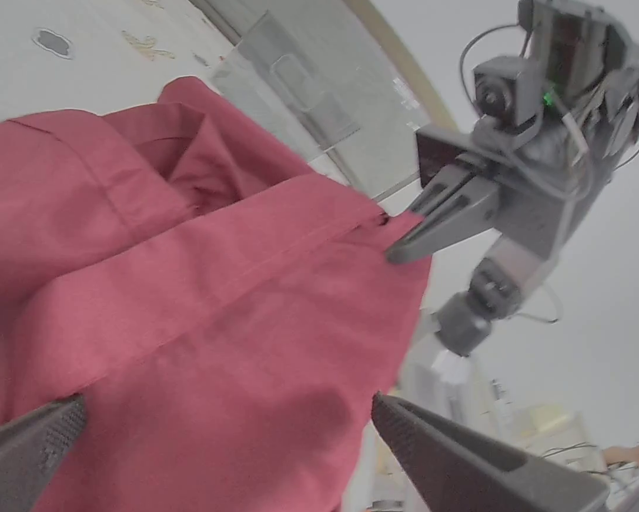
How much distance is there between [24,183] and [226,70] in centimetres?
43.7

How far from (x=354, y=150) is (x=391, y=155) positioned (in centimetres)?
12.1

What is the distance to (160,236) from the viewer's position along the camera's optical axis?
10.1 centimetres

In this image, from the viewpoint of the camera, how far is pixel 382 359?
0.13m

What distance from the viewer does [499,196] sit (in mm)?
167

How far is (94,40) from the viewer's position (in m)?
0.22

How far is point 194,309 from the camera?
9.5 cm

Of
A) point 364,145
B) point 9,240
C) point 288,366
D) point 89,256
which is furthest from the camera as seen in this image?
point 364,145

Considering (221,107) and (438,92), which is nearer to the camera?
(221,107)

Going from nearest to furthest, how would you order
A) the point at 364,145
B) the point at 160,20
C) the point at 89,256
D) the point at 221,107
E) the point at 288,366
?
the point at 89,256 < the point at 288,366 < the point at 221,107 < the point at 160,20 < the point at 364,145

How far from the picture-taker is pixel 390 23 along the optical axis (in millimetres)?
876

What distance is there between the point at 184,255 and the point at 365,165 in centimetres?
95.9

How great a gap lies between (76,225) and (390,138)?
0.99 m

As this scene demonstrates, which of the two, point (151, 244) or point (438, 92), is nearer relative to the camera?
point (151, 244)

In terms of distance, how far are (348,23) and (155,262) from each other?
0.97m

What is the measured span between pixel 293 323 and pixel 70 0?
1.428ft

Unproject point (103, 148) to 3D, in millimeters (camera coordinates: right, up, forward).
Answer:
(-80, 43, 93)

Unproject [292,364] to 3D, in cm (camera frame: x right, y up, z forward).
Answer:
(-0.9, -4.1, 11.4)

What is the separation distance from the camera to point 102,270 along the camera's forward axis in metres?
0.08

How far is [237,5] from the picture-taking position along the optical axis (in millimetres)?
745

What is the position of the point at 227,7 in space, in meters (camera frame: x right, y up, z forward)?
(-0.228, 0.767, 0.745)

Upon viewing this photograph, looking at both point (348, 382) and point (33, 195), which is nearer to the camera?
point (33, 195)

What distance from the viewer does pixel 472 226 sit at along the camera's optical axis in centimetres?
17.0
